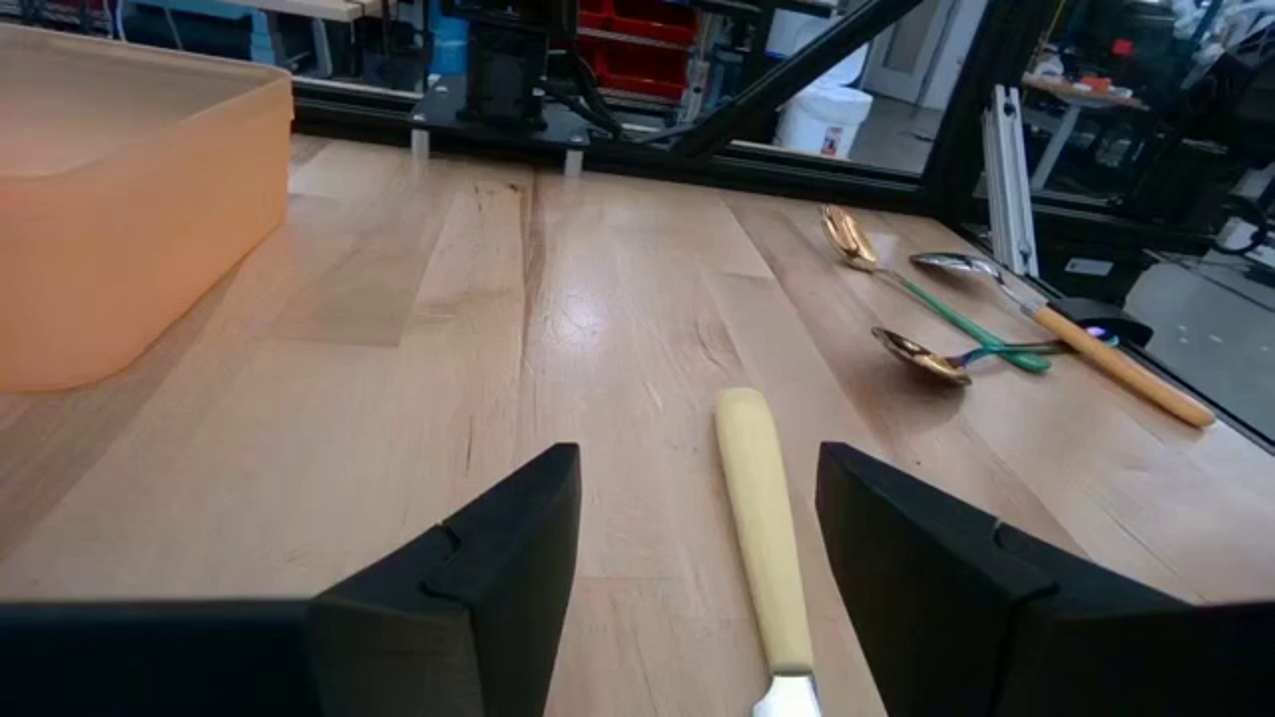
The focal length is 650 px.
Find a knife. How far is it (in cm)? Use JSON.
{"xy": [746, 421], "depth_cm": 21.9}
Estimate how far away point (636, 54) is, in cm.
337.6
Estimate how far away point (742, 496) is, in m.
0.192
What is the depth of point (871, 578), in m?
0.085
